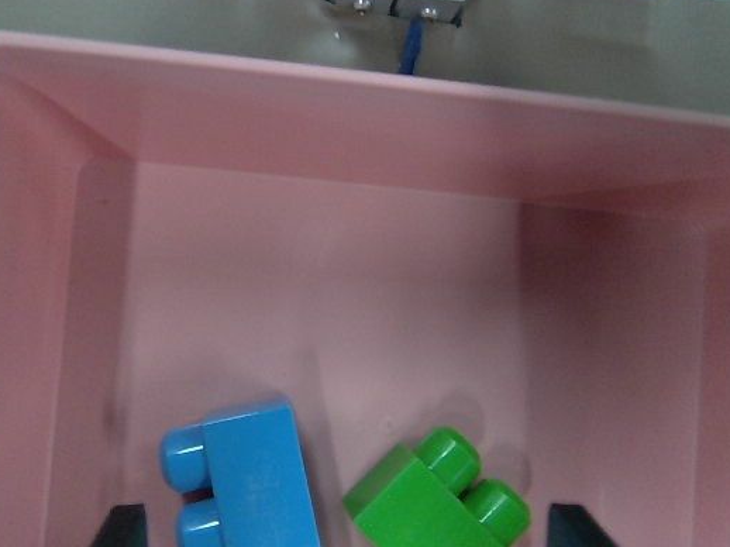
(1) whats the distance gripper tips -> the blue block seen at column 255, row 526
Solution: 115 millimeters.
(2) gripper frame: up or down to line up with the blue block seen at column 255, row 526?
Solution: Down.
